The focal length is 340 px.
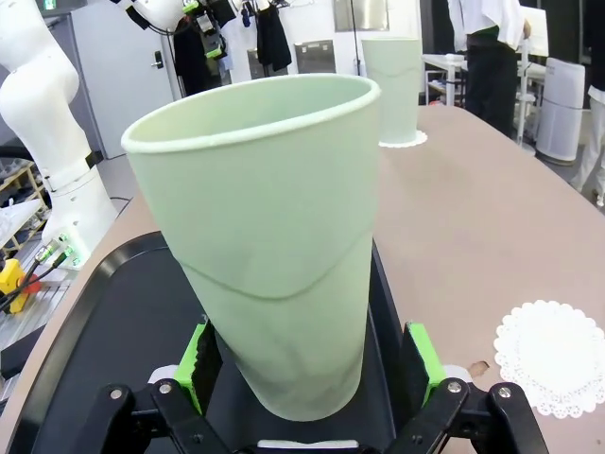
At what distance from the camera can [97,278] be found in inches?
11.18

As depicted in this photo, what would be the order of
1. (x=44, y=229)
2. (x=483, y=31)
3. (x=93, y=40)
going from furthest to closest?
(x=93, y=40), (x=483, y=31), (x=44, y=229)

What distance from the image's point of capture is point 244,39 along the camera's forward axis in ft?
10.417

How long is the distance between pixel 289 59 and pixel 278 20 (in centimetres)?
43.6

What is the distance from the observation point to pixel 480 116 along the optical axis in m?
1.786

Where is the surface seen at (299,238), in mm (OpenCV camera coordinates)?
(-2, 1, 90)

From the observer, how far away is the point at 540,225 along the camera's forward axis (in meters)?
0.280

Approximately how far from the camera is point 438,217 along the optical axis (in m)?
0.315

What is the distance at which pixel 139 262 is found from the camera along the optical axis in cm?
30.8

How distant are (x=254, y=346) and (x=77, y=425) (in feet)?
0.530

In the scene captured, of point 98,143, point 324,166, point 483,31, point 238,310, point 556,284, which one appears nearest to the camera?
point 324,166

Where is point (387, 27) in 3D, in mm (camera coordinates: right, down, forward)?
(888, -2308, 3262)

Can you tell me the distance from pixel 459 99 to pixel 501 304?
2.628 m

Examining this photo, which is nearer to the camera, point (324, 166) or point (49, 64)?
point (324, 166)

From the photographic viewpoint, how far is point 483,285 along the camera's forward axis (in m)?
0.233

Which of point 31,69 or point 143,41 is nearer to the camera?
point 31,69

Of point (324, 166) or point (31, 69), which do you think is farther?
point (31, 69)

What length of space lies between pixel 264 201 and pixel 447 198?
0.307 m

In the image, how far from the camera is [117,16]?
280.2 cm

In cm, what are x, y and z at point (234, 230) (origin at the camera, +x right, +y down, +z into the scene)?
(-1.8, -0.1, 8.5)

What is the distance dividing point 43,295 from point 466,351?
0.689 m

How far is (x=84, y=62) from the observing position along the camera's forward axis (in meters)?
2.970

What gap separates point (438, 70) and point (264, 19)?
1.777 m
